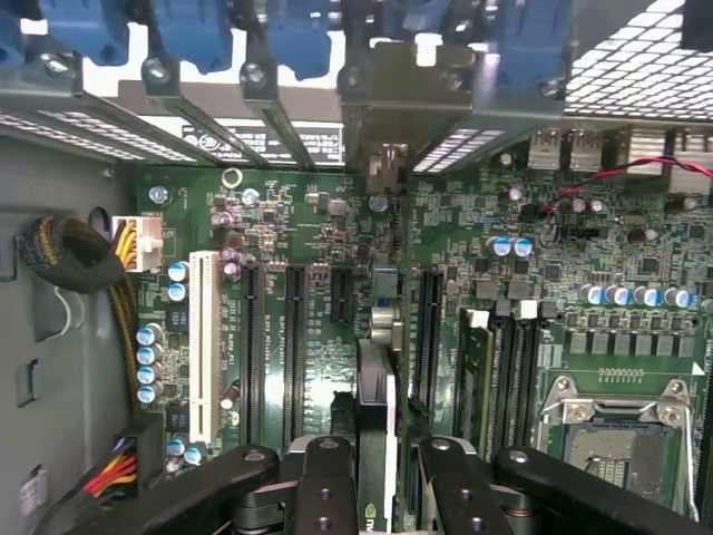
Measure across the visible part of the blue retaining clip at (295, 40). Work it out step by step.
True span ≈ 1.1 cm
Opposite edges: (269, 40), (330, 40)
Apparent span = 330 − 269 = 61 px
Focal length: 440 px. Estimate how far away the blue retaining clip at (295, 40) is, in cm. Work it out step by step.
Depth = focal length × true span / apparent span = 440 × 1.1 / 61 = 7.9 cm
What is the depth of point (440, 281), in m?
0.200
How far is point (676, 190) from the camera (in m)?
0.173
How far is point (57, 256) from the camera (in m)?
0.139
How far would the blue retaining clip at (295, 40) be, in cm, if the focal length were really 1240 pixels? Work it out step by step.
Depth = focal length × true span / apparent span = 1240 × 1.1 / 61 = 22.4 cm
